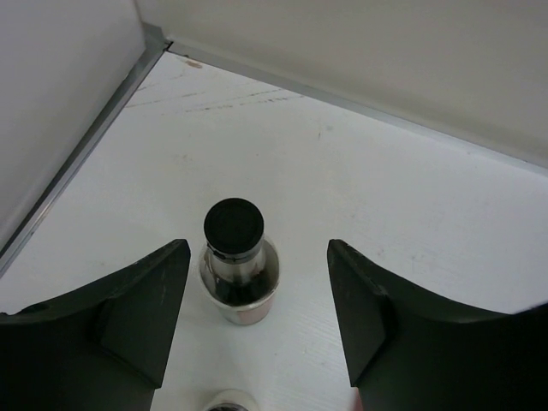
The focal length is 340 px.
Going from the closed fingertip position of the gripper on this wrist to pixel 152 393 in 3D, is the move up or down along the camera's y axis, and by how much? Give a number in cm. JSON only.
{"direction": "down", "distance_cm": 4.2}

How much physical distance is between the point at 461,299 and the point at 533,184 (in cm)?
22.1

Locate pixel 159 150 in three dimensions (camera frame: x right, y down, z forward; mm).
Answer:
(-156, -87, 480)

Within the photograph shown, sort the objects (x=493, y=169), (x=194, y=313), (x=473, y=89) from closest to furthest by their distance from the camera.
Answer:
(x=194, y=313) → (x=473, y=89) → (x=493, y=169)

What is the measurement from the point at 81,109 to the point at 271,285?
46.1 cm

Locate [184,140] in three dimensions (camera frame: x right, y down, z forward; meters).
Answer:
(-0.122, -0.102, 0.488)

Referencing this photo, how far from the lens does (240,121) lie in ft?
1.663

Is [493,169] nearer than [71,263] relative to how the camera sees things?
No

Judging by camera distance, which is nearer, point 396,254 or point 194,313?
point 194,313

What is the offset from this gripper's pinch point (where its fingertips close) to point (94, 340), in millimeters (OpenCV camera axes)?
(-33, 11, -78)

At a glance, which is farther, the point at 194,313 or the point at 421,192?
the point at 421,192

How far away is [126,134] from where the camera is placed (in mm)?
489

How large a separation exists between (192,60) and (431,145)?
0.409 metres

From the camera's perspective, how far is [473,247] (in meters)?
0.440

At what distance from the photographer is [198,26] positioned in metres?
0.551

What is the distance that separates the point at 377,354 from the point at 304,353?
0.324 m

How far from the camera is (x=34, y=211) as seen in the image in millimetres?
484

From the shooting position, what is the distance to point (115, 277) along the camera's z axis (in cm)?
9.8

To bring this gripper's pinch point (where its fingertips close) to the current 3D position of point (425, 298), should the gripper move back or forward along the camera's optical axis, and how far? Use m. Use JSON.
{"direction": "back", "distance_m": 0.069}

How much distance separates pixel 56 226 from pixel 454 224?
52.8 centimetres

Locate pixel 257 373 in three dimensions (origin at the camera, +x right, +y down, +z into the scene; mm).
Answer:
(-11, 181, 369)

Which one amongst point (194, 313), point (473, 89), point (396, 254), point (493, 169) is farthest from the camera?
point (493, 169)

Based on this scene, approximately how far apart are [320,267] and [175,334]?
7.47 inches

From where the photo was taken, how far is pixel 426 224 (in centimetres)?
45.0

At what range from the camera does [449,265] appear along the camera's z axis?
42.8 cm

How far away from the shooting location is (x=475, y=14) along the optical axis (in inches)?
14.79

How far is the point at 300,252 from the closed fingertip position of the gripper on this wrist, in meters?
0.284
